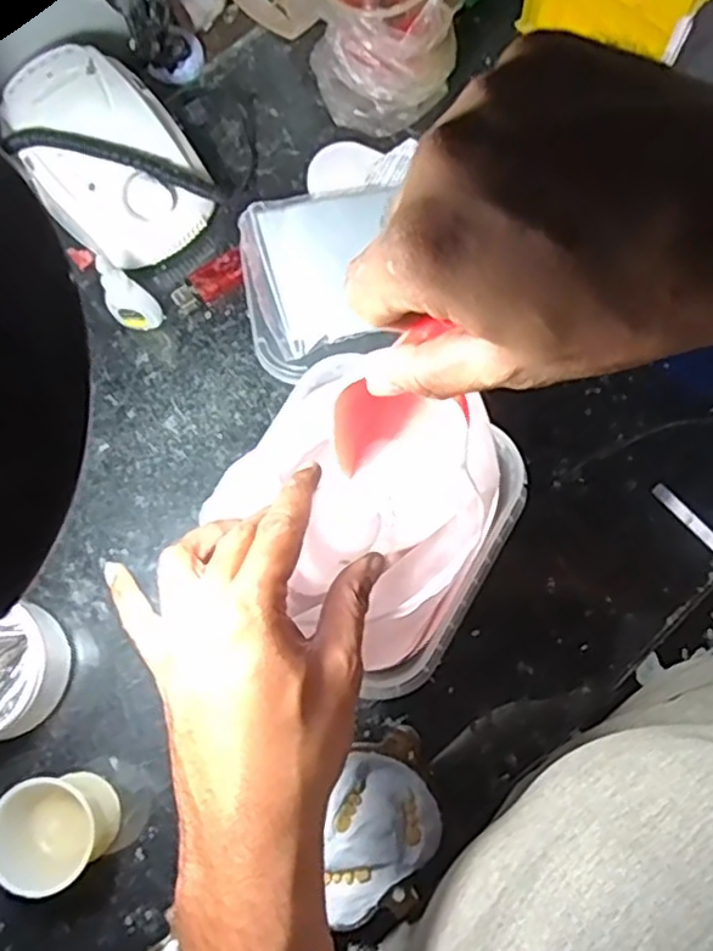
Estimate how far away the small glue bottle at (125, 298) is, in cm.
54.3
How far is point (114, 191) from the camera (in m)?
0.526
